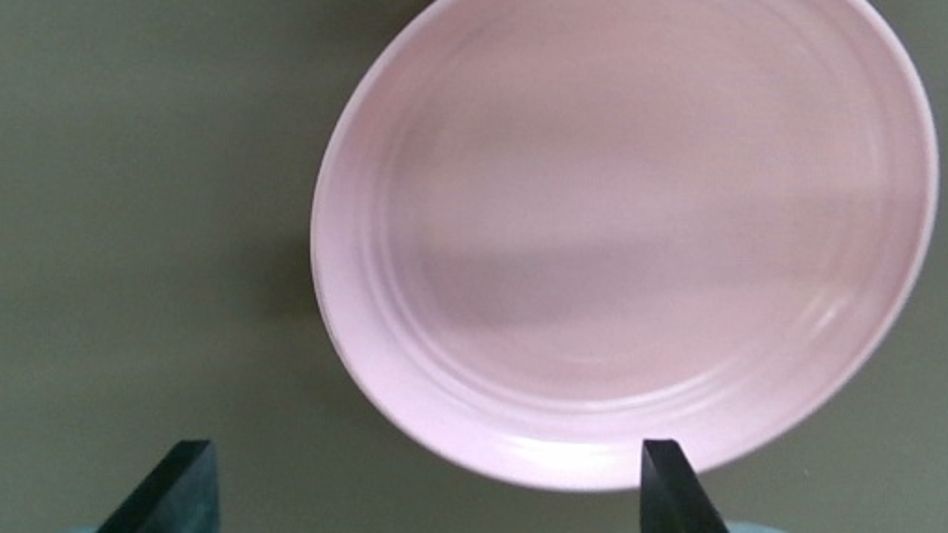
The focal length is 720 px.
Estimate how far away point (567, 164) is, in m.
0.239
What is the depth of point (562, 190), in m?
0.242
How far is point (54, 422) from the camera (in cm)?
26.5
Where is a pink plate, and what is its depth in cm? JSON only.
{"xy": [625, 203], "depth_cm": 24.6}
